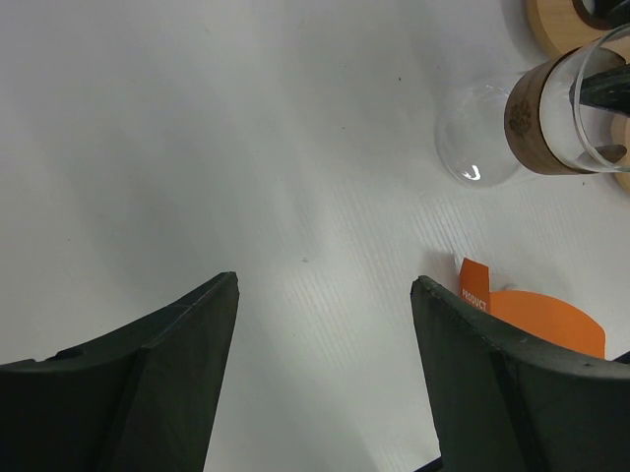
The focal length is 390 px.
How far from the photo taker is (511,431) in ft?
0.23

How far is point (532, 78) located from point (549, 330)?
0.591ft

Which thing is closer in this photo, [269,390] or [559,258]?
[269,390]

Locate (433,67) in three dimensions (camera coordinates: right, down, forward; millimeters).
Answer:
(90, -135, 304)

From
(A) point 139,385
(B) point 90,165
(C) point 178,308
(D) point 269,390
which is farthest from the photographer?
(D) point 269,390

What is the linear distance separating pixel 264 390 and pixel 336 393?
60mm

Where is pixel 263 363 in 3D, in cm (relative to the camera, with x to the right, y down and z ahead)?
(-4.5, 10.2, 30.8)

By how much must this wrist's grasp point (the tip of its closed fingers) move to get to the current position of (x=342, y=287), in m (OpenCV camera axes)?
(0.017, 0.022, 0.162)

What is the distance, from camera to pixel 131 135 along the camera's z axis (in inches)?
10.77

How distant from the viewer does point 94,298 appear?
28.2cm

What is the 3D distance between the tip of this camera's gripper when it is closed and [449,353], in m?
0.06

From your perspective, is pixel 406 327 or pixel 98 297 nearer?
pixel 98 297

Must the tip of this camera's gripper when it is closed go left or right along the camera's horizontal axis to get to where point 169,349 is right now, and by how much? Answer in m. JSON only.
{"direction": "left", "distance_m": 0.035}

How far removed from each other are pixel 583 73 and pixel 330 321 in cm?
23.0

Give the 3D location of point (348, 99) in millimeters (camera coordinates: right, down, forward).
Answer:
(22, -106, 296)

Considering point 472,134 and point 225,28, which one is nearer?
point 225,28

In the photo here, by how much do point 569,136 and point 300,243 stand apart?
0.615 ft

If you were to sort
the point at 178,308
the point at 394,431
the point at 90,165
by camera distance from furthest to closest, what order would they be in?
the point at 394,431, the point at 90,165, the point at 178,308

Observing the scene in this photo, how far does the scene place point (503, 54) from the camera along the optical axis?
1.025ft

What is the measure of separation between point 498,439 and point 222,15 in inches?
11.87

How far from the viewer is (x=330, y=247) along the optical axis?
1.005ft

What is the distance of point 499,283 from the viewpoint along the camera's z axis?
1.096 feet

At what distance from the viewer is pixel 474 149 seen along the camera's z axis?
31.7 cm

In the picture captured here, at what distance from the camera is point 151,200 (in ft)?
0.92

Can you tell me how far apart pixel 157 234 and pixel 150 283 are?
0.124 ft

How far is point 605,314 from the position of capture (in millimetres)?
356

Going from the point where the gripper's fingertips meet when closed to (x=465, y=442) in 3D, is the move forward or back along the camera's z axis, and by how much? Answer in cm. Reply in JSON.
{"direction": "back", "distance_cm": 5.7}
